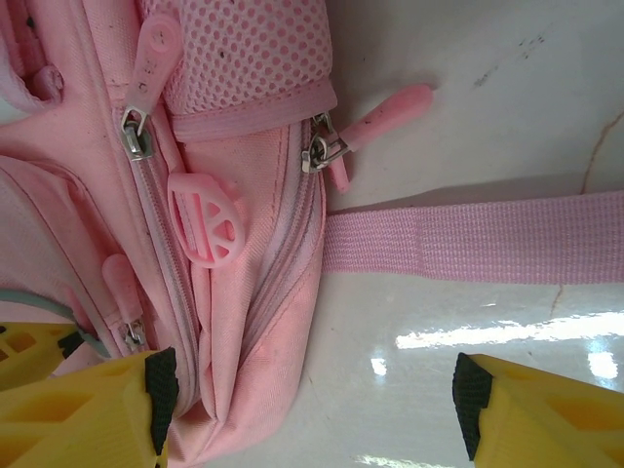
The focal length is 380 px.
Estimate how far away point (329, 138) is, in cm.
12.6
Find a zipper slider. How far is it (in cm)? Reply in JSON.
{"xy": [159, 48], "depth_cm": 11.5}
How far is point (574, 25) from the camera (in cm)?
9.4
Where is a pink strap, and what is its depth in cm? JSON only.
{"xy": [549, 241], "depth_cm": 11.3}
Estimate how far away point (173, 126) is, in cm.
13.0
